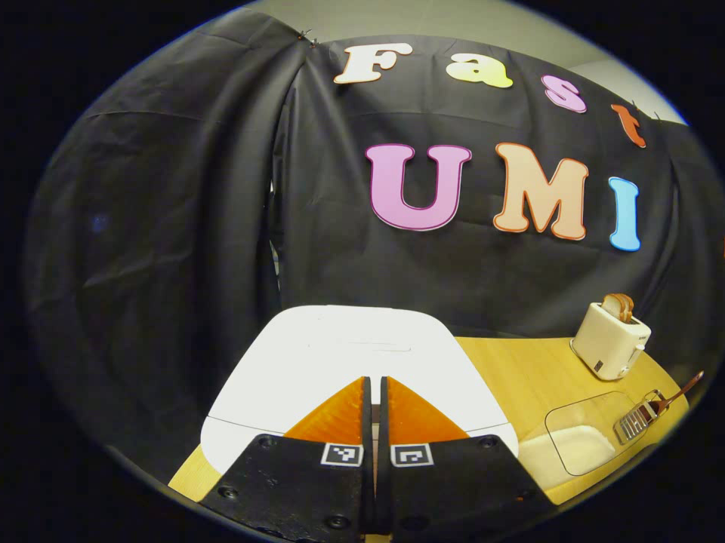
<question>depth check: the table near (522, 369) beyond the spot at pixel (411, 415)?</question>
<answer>Yes.</answer>
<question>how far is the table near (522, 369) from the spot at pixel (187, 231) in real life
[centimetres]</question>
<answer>My estimate is 81.2 centimetres.</answer>
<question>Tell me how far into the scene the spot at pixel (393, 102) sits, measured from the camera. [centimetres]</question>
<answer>It's about 55.8 centimetres away.</answer>
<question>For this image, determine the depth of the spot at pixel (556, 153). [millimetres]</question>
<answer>That's 428 millimetres.</answer>
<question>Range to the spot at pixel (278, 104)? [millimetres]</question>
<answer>About 568 millimetres.</answer>
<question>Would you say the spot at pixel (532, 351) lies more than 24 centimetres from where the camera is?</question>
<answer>Yes.</answer>
